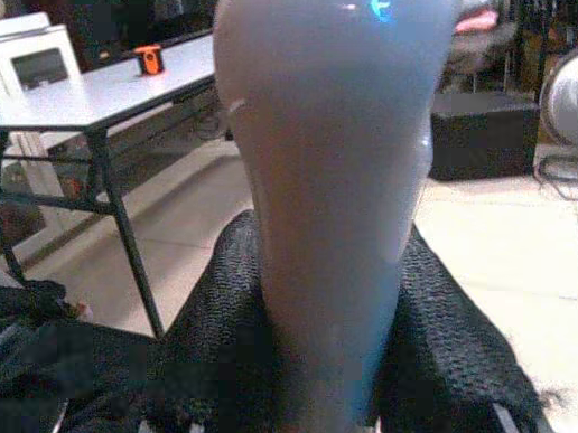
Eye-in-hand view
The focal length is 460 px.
### Tell me if the spot at (10, 309) is farther away than the spot at (194, 307). Yes or no?
yes

### how far behind the spot at (375, 331), depth-wise, is the spot at (117, 201)? Tell me briefly.
The gap is 929 millimeters.

### What's the depth of the spot at (236, 278) in this frame? Tell me briefly.
67 millimeters from the camera.

### Find the depth of the spot at (370, 382). Tell me briefly.
I'd say 67 millimeters.

### distance from camera to the spot at (156, 54)? Tell me briefly.
It's roughly 1298 millimeters from the lens.

